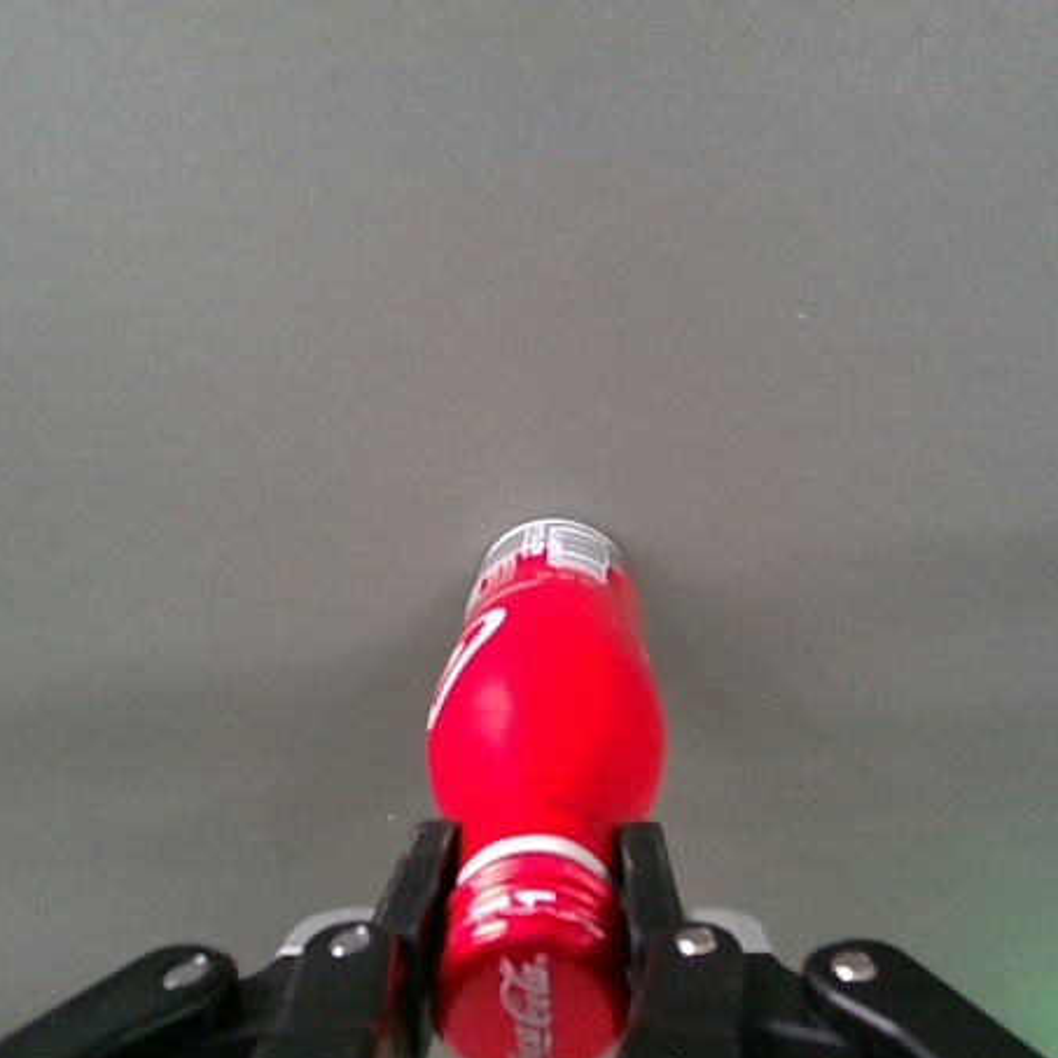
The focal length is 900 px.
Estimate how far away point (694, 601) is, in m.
0.301
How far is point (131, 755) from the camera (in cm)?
30.3
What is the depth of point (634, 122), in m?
0.261
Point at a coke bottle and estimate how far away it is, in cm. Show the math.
Location: (545, 722)
Edges: (433, 801), (655, 801)
Apparent span = 655 − 433 = 222 px
True span ≈ 4.2 cm
Distance from the camera = focal length × true span / apparent span = 900 × 4.2 / 222 = 17.0 cm
